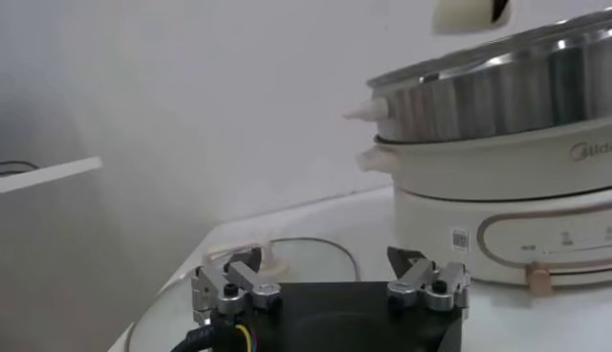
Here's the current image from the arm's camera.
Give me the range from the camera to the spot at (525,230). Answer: Looks like 26.1 cm.
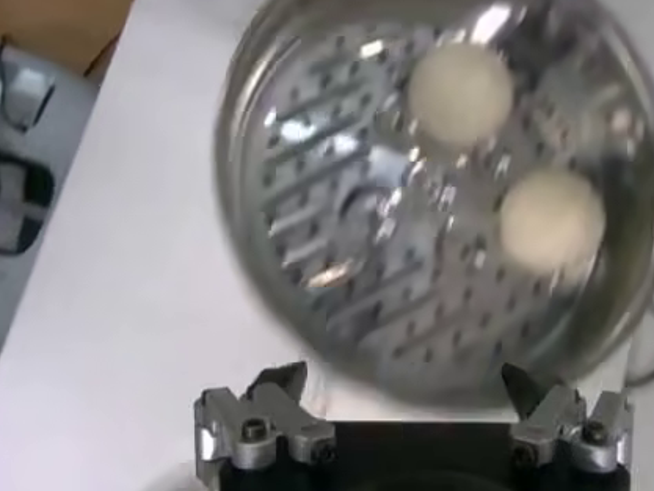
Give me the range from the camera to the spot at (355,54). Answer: Looks like 37.8 cm.
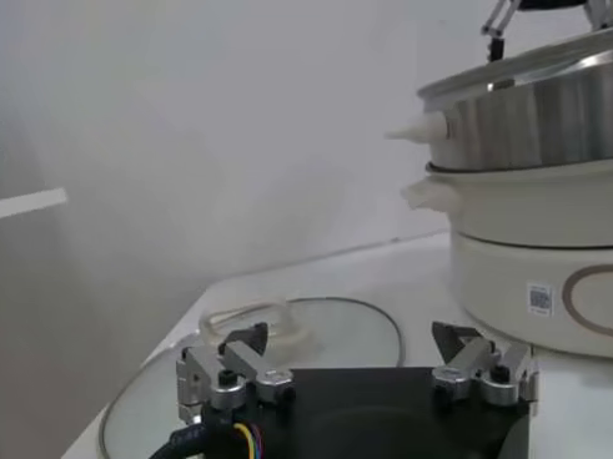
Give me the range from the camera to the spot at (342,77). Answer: Looks like 64.4 cm.
